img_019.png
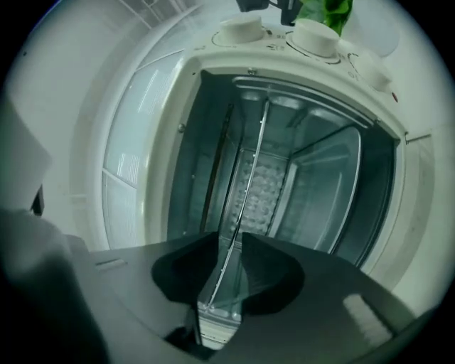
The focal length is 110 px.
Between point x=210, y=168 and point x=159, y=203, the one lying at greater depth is point x=210, y=168.
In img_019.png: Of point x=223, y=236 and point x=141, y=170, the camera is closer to point x=141, y=170.
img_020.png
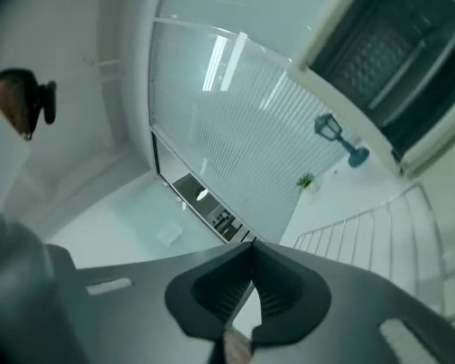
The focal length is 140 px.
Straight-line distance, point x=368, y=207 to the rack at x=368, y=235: 64 mm.
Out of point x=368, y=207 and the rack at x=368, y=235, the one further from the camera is point x=368, y=207.
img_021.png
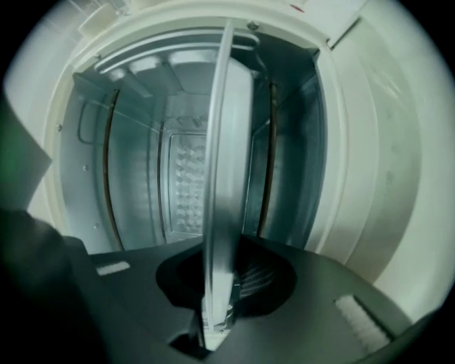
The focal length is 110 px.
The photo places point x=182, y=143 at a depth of 255 mm.
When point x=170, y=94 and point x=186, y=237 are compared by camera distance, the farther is point x=186, y=237.
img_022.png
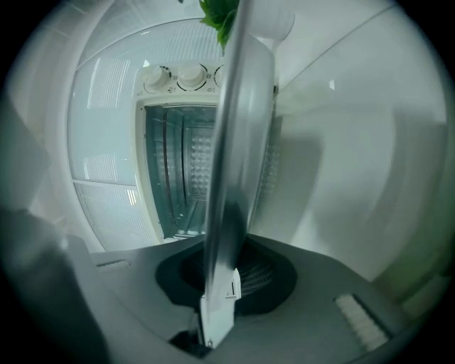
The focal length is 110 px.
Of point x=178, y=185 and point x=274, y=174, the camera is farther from point x=178, y=185.
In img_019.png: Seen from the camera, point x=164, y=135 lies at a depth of 68 mm.
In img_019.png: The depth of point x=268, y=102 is 90 mm.
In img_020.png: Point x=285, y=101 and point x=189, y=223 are 1833 mm apart.
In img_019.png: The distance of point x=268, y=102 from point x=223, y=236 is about 331 mm.
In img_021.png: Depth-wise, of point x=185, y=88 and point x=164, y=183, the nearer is point x=185, y=88.
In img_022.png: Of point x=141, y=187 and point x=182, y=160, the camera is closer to point x=141, y=187.
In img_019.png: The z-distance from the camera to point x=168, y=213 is 83 mm.
